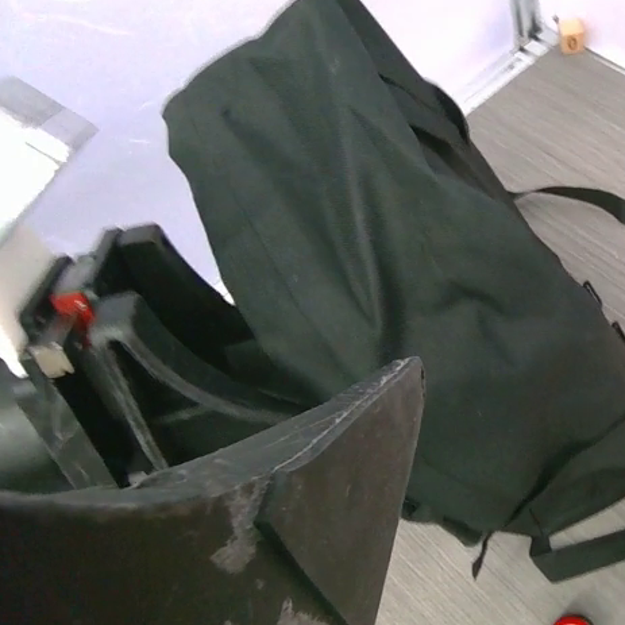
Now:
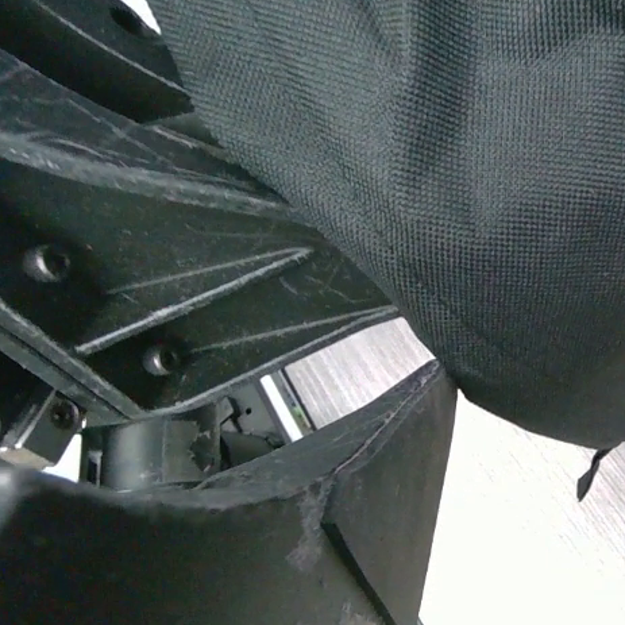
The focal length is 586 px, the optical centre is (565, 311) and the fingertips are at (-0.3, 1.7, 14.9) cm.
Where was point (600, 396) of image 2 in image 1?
[489, 483]
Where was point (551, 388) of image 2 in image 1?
[451, 482]
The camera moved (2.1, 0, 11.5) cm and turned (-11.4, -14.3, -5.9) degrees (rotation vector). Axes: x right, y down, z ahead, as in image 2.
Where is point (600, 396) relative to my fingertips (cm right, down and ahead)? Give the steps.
In image 1: (489, 483)
Lens distortion: small
Corrected for the turn = (489, 483) rotated by (11.4, 14.3, 5.9) degrees = (626, 360)
Shift in y = 360 - 396 = -36 px
Pixels from centre = 360 - 311 = 49 px
Depth = (focal length * move down - pixels from centre * move ahead) / shift = (586 * 0 - 49 * 11.5) / (-36) = (0 - 563.5) / (-36) = -563.5 / (-36) = 15.7 cm
Right of the camera = (x - centre x) * depth / focal length = (600 - 565) * 15.7 / 586 = 0.9 cm
Down from the camera = (y - centre y) * depth / focal length = (396 - 311) * 15.7 / 586 = 2.3 cm
From the fingertips = (right, down, depth) - fingertips = (0.9, 2.3, 15.7) - (-0.3, 1.7, 14.9) = (1.2, 0.6, 0.8) cm
Between the fingers? yes
